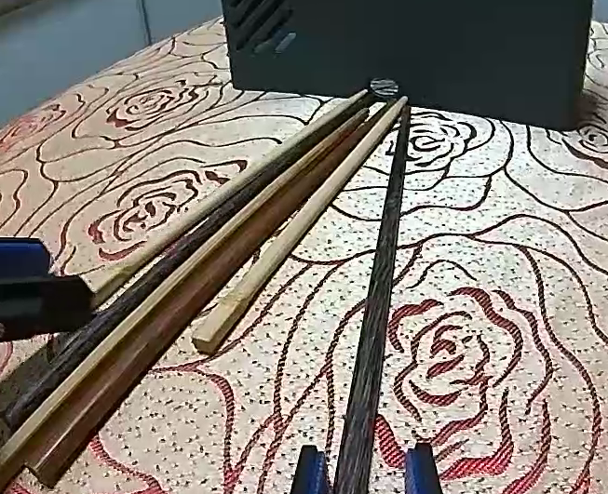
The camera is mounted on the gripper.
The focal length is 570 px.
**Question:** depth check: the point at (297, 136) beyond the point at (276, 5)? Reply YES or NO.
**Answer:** NO

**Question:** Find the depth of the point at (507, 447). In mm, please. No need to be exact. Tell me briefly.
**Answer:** Approximately 126 mm.

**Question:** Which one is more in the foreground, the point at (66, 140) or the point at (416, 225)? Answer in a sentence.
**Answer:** The point at (416, 225) is the nearer one.

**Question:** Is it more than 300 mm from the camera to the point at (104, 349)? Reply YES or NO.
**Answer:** NO

